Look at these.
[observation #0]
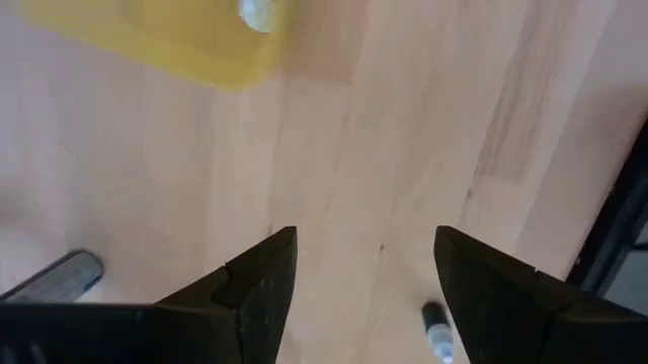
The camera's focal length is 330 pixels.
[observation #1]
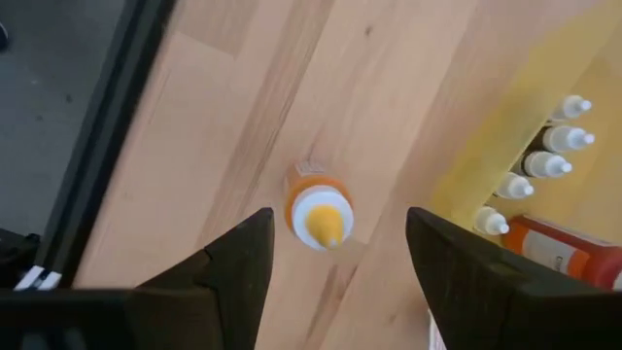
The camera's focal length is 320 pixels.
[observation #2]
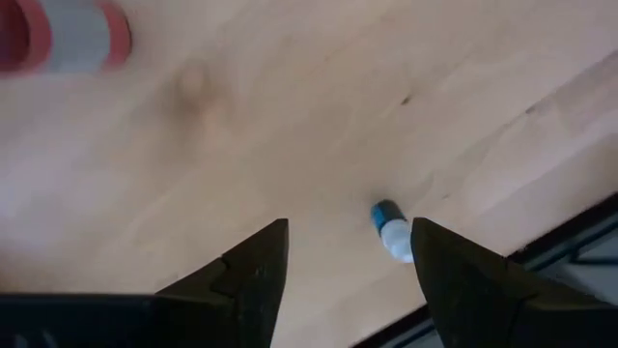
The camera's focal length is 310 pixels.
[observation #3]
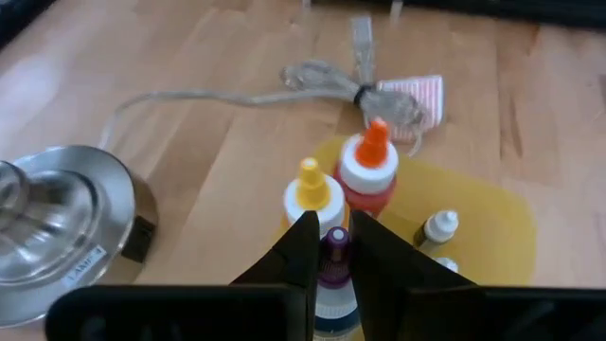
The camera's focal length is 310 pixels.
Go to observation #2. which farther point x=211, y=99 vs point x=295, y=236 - point x=295, y=236
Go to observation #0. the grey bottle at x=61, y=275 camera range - 250 mm
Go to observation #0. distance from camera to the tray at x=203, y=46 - 221 mm
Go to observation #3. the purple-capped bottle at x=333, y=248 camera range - 93 mm
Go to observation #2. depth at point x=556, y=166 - 220 mm
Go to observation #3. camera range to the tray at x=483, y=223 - 245 mm
